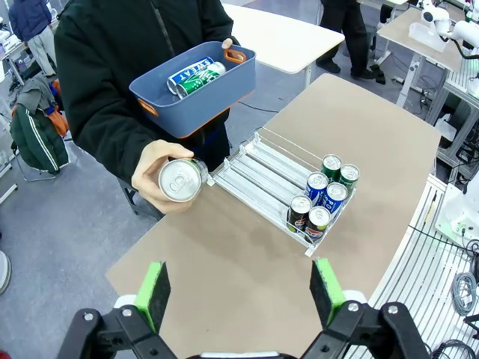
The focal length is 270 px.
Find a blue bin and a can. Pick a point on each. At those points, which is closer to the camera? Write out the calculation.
Blue bin: pixel (178, 116), depth ≈ 53.4 cm
Can: pixel (300, 207), depth ≈ 61.7 cm
Comparison: 53.4 < 61.7
Answer: blue bin
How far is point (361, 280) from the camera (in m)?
0.619
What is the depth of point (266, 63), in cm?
120.6
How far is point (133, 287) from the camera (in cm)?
65.2
